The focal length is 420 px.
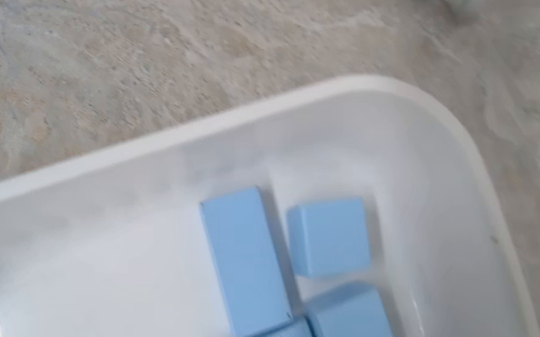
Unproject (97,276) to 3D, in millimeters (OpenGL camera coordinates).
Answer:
(-80, -48, -193)

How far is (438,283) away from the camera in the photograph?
8.07 inches

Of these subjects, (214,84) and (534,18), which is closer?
(214,84)

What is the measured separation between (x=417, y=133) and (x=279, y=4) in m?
0.11

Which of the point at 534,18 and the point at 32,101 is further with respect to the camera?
the point at 534,18

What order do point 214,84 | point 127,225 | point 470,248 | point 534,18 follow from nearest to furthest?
point 470,248 < point 127,225 < point 214,84 < point 534,18

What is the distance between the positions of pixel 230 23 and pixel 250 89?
3.5 cm

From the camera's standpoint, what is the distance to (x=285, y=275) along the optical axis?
196mm

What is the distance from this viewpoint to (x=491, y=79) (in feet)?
0.83

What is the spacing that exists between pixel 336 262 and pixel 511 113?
0.15 meters

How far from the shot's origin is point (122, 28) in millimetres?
216

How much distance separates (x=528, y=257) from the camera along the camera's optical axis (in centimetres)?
23.9

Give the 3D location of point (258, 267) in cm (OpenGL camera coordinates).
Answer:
(-0.5, -4.1, -17.9)

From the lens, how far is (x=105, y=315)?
0.19 m

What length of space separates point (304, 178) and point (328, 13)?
0.294ft

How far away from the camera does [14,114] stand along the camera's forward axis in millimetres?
199

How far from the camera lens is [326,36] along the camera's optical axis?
0.24 meters

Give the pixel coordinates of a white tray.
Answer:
[149,143]
